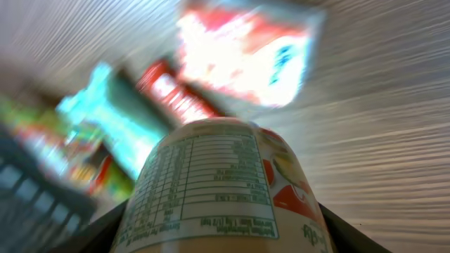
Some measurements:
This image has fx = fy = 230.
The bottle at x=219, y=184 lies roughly 3.7 cm from the fingertips.
